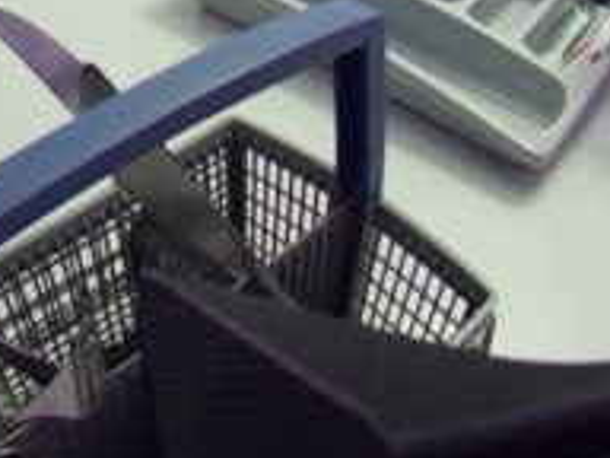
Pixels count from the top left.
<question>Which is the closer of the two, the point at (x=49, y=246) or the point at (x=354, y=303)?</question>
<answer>point at (x=49, y=246)</answer>
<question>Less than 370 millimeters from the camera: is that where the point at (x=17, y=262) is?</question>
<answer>yep</answer>
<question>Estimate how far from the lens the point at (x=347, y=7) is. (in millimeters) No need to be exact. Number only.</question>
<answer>224</answer>
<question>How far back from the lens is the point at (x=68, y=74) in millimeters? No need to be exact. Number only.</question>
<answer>265</answer>
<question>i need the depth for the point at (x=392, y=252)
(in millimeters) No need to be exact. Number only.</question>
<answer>299</answer>
